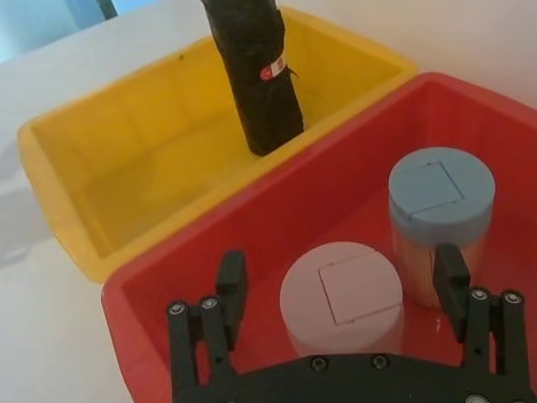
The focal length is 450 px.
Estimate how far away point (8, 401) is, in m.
0.254
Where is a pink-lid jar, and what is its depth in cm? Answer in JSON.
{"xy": [339, 300], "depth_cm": 17.9}
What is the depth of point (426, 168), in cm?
22.4
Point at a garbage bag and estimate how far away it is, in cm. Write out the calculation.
Location: (248, 43)
Opposite edges: (218, 51), (285, 29)
Size in the image = sqrt((285 - 218)^2 + (51 - 29)^2) = 71 px
True size: about 4.8 cm
Depth = focal length * true size / size in the image = 450 * 4.8 / 71 = 30.4 cm
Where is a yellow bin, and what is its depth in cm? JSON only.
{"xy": [125, 147], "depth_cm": 38.1}
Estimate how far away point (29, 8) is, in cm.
208.7
